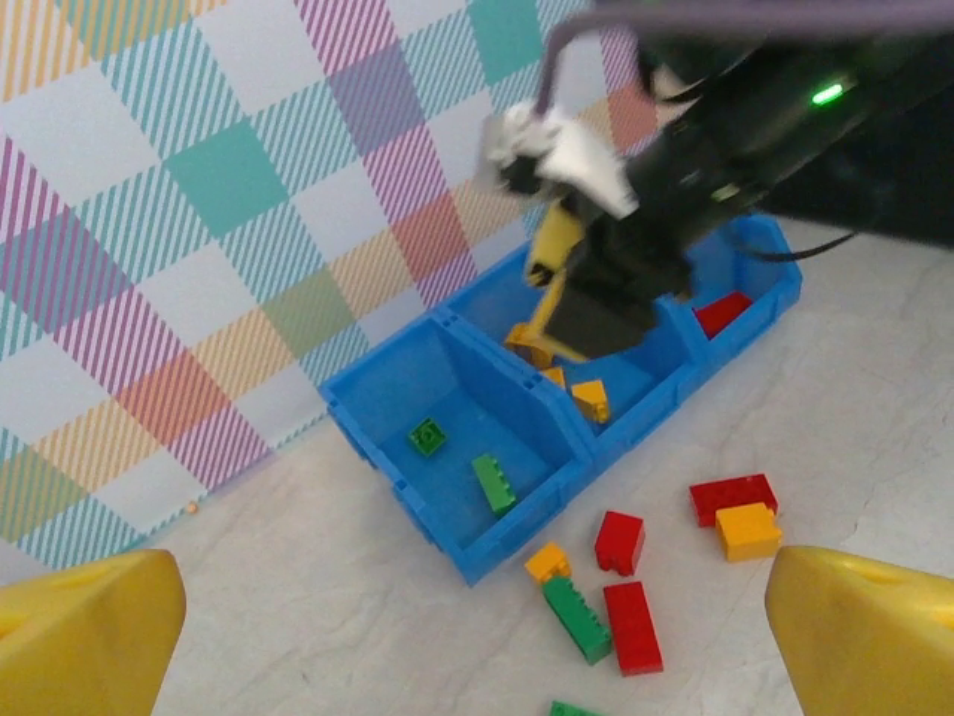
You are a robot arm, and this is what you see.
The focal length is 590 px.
Does the yellow brick @ (750, 533) have to shift right or left so it's in the horizontal middle of the photo? Left
In this wrist-camera shot, is the yellow brick @ (750, 533) to the right or the left of the green brick @ (582, 622)? Right
In the camera frame, which vertical direction should the end effector take to move away from the green brick @ (582, 622): up or down? Up
Does 50 cm of forward motion overshoot the yellow brick @ (750, 533), in terms of where the gripper's fingertips end up? Yes
